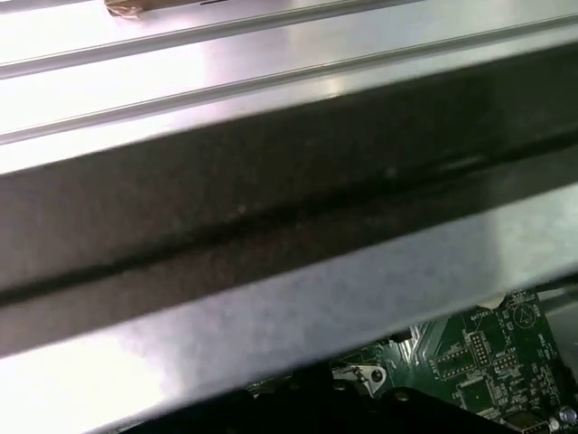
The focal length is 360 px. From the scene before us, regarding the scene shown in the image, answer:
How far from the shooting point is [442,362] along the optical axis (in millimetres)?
175

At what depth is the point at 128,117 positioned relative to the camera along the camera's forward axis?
0.644 feet

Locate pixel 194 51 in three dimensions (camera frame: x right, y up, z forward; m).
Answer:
(-0.054, 0.098, 0.207)

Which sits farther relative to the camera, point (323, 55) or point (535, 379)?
point (323, 55)

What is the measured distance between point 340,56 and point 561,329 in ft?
0.662

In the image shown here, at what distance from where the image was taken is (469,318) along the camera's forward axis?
17.7 centimetres

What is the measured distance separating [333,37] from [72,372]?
0.221 m

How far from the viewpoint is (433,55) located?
220mm

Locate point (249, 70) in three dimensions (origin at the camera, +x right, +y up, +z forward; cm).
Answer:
(-2.2, 8.8, 20.8)

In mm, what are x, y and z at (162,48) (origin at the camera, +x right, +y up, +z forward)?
(-72, 100, 206)

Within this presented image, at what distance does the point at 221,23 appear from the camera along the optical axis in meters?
0.212

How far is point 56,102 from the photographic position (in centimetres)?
19.4

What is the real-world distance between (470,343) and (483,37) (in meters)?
0.188

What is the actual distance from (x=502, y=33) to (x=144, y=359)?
0.278 m

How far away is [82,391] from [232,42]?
20.6 cm

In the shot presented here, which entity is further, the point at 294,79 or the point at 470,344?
the point at 294,79

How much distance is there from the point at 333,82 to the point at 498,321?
0.158 m

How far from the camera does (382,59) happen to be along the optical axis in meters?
0.217

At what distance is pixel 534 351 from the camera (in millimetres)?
181

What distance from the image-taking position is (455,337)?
17.7cm
